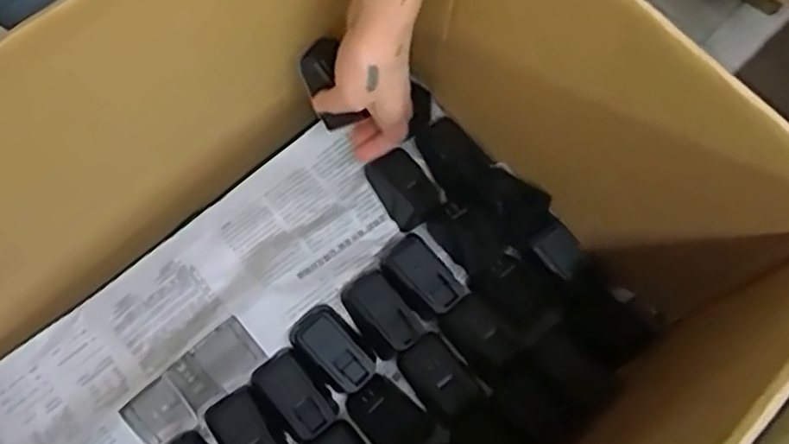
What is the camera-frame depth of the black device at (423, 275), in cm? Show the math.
Opposite edges: (393, 247), (449, 309)
Physical span across the line of sight ~ 6.7 cm
Span in the image = sqrt((449 - 393)**2 + (309 - 247)**2) = 84 px
Focal length ~ 690 px
Distance = focal length * physical span / span in the image = 690 * 6.7 / 84 = 55.0 cm
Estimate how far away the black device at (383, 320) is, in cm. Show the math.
Opposite edges: (354, 280), (406, 349)
Physical span across the line of sight ~ 6.8 cm
Span in the image = sqrt((406 - 354)**2 + (349 - 280)**2) = 86 px
Distance = focal length * physical span / span in the image = 690 * 6.8 / 86 = 54.6 cm
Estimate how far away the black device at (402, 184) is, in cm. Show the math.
Opposite edges: (384, 155), (424, 221)
Physical span across the line of sight ~ 6.4 cm
Span in the image = sqrt((424 - 384)**2 + (221 - 155)**2) = 77 px
Distance = focal length * physical span / span in the image = 690 * 6.4 / 77 = 57.4 cm
